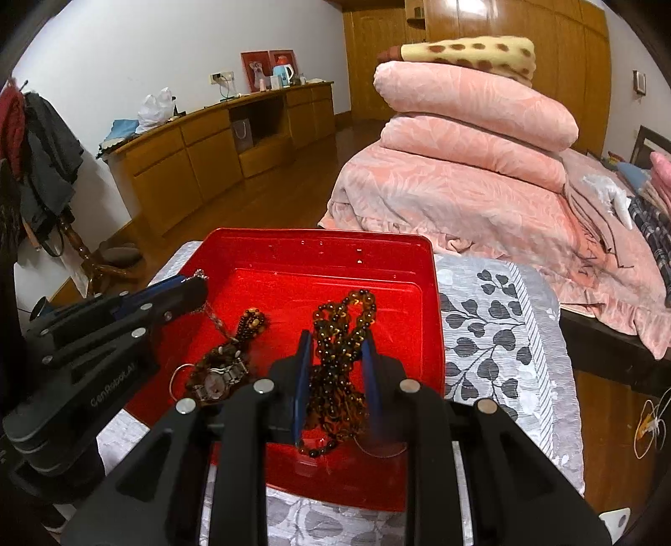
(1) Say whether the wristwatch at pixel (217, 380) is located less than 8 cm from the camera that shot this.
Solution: No
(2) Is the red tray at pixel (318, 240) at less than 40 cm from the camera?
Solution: Yes
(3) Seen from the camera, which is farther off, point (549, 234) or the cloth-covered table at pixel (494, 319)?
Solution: point (549, 234)
